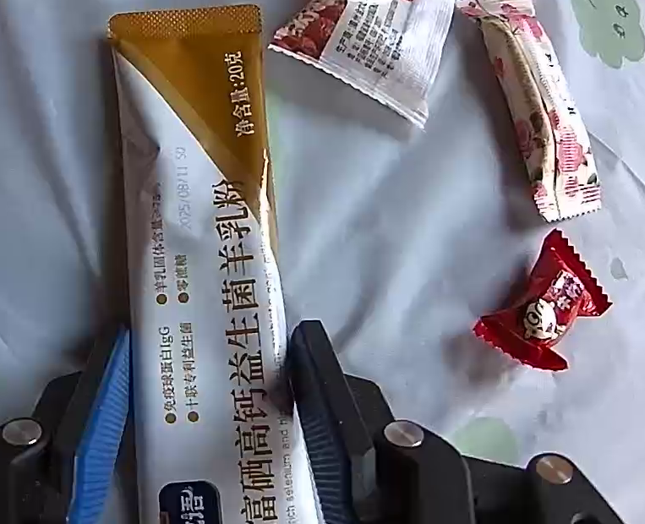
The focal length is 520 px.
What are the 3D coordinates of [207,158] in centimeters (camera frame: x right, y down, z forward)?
(-2.7, -2.5, 12.0)

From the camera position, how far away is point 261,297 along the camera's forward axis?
0.378 feet

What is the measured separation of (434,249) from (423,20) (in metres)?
0.07

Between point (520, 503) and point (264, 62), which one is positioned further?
point (264, 62)

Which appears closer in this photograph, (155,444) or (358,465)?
(358,465)

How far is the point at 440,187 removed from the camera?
0.15m

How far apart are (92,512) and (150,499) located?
0.03 meters

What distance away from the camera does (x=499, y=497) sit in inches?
3.11

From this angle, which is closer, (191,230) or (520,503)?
(520,503)

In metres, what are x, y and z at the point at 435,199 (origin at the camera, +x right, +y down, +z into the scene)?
(0.033, -0.017, 0.145)

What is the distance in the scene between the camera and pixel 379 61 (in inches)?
5.52

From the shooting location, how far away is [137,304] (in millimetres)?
111

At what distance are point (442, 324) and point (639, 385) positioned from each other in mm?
81

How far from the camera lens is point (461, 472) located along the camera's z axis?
0.08 m

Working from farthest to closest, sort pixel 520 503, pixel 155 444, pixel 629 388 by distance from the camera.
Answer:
pixel 629 388 > pixel 155 444 > pixel 520 503

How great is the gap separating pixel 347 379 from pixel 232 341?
27 mm

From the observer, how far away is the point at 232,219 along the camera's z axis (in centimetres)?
11.8

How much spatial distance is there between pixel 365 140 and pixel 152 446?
9.7 centimetres

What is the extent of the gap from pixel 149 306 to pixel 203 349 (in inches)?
0.61

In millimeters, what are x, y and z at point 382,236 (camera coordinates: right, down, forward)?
(16, -7, 139)

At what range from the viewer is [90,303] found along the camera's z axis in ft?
0.38

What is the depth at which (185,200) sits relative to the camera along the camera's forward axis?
0.12m

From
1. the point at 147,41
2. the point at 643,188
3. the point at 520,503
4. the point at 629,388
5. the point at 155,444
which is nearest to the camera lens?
the point at 520,503
